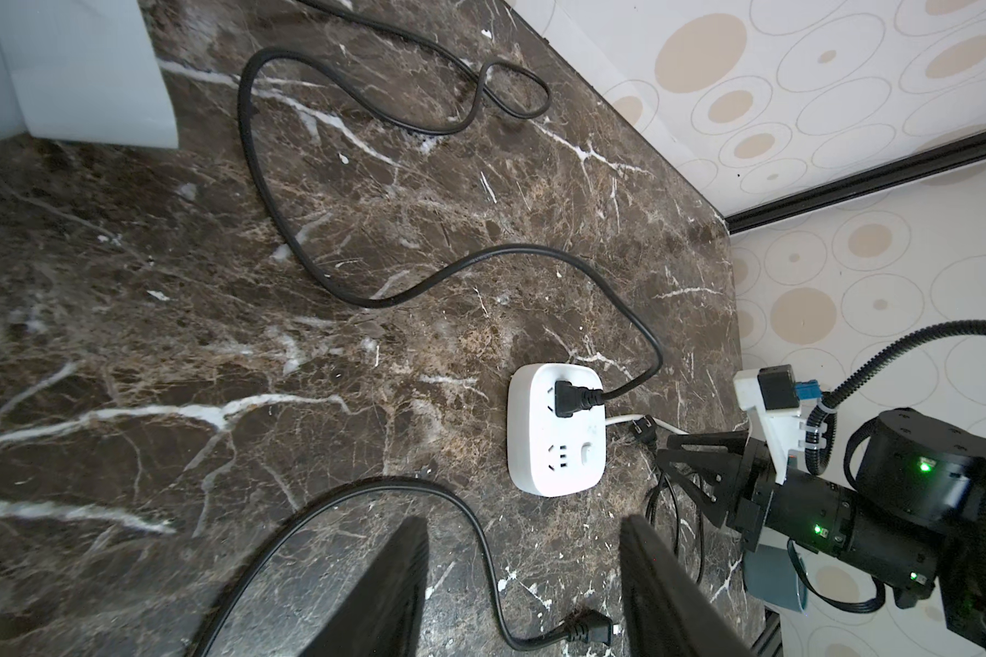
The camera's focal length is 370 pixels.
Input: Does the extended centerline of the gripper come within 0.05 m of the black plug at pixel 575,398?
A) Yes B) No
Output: B
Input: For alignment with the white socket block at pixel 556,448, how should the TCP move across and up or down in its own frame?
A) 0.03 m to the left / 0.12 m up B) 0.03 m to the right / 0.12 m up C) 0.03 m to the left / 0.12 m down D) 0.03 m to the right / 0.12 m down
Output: D
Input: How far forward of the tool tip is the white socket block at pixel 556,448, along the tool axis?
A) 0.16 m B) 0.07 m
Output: A
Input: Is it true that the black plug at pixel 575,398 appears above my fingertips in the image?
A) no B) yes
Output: B
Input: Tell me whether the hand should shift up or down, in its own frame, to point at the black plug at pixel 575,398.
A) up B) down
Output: B
